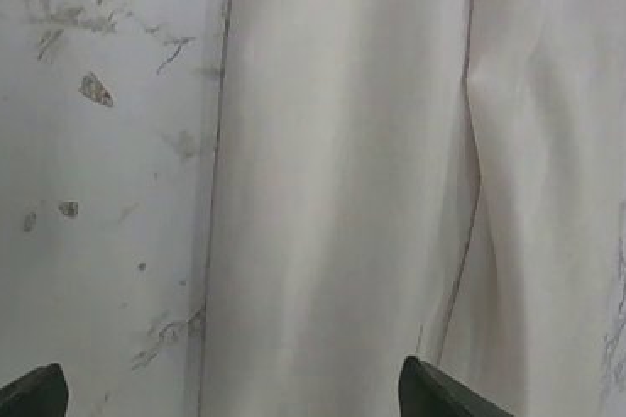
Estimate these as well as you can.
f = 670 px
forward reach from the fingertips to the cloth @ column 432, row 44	16.1 centimetres
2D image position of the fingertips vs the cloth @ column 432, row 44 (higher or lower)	lower
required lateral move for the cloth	right
